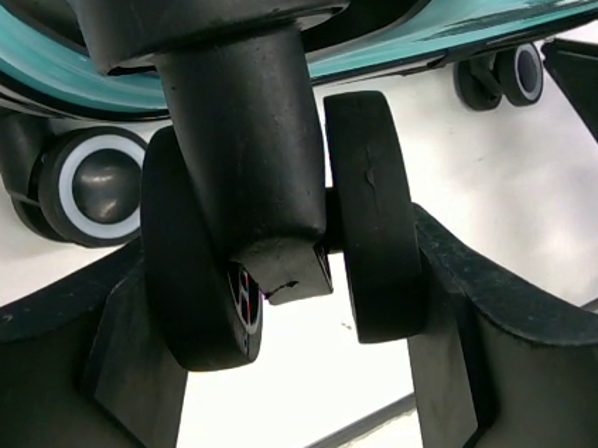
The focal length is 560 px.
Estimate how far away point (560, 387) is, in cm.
5.0
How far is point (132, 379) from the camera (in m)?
0.090
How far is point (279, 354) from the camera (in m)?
0.352
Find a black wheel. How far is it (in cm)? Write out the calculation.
Pixel: (383, 263)
Edge pixels: (355, 94), (396, 337)
Size in pixels = sqrt((396 - 355)**2 + (337 - 94)**2) = 246 px
True size ~ 4.7 cm
Distance = focal length * true size / size in pixels = 560 * 4.7 / 246 = 10.7 cm
